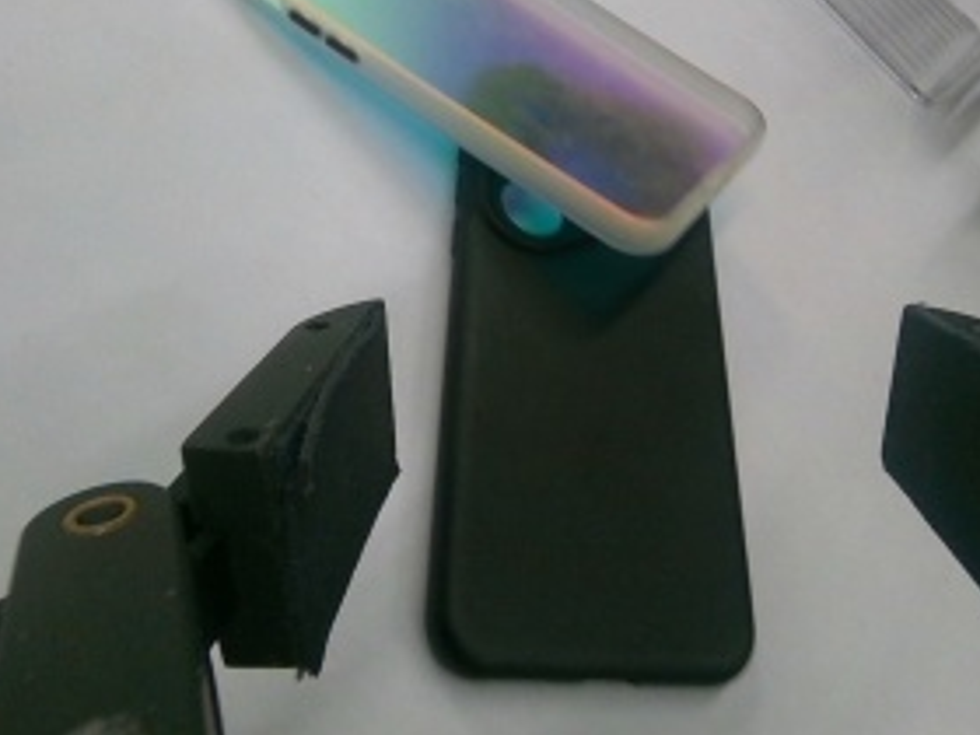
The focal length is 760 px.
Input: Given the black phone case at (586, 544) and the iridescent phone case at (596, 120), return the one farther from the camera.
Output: iridescent phone case
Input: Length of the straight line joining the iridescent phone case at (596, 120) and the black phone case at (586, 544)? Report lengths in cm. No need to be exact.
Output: 12
